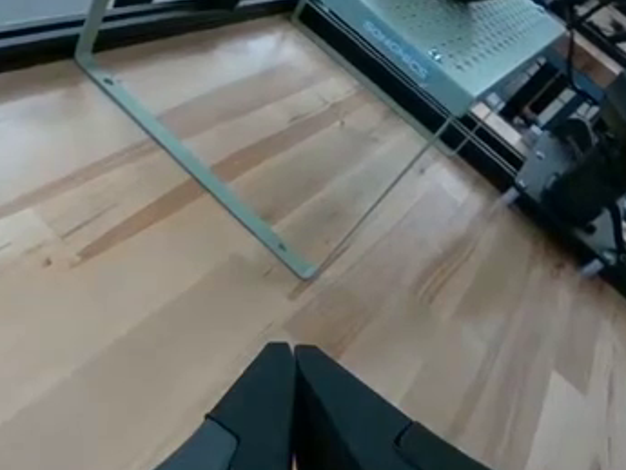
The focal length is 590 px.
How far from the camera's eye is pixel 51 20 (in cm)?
39.0

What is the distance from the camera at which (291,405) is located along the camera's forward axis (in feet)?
0.255

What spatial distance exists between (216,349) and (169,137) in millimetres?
167

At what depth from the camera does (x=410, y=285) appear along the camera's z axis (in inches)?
17.24

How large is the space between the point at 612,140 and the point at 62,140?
1.630ft

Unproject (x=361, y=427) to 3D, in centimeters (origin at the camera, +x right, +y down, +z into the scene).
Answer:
(0.6, 2.4, 7.3)

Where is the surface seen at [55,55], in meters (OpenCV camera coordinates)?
(-0.174, -0.121, 0.386)

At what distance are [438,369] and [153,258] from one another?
19.9cm

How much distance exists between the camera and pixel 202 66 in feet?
1.598

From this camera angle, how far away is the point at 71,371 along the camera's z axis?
251 mm

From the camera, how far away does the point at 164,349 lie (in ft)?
0.938

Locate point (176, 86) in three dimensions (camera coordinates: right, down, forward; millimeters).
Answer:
(-104, -113, 447)

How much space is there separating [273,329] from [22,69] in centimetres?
23.2

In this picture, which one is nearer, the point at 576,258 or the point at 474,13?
the point at 474,13

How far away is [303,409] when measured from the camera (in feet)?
0.283

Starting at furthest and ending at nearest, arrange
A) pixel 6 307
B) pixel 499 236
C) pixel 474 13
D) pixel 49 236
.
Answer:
pixel 499 236
pixel 474 13
pixel 49 236
pixel 6 307

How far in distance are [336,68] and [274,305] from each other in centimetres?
35.4

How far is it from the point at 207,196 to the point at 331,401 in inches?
12.36

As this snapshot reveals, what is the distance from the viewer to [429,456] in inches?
2.60

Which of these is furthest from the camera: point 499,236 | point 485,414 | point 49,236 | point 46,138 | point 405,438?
point 499,236

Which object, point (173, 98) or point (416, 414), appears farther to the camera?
point (173, 98)

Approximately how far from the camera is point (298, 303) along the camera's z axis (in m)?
0.361

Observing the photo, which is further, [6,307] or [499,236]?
[499,236]
